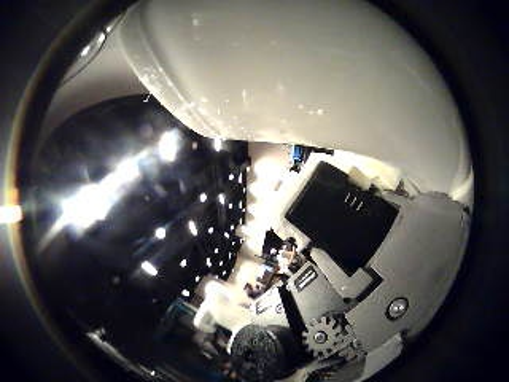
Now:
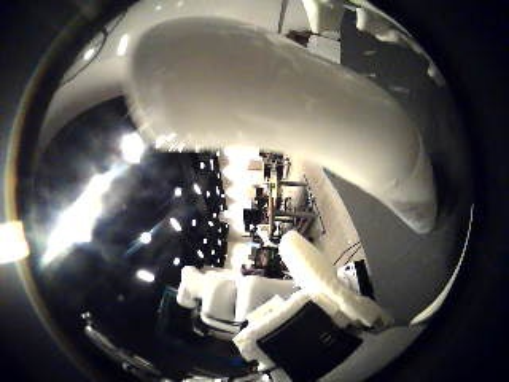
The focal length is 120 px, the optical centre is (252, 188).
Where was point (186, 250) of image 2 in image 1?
[197, 256]
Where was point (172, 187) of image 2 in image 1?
[198, 191]
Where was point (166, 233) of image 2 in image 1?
[180, 234]
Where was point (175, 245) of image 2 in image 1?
[187, 248]
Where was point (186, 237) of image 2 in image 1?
[200, 243]
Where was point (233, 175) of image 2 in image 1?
[258, 193]
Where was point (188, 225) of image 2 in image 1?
[204, 231]
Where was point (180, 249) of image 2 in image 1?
[191, 252]
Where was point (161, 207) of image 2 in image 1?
[183, 208]
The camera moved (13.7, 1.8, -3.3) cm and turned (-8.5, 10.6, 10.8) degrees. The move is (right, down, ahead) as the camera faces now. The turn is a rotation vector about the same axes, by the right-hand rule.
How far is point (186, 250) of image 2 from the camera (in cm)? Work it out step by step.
In image 1: (197, 256)
Lens distortion: too large to triangulate
Depth by eye ≈ 428.0 cm
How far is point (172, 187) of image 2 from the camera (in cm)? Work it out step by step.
In image 1: (198, 191)
Lens distortion: too large to triangulate
Depth by eye ≈ 360.5 cm
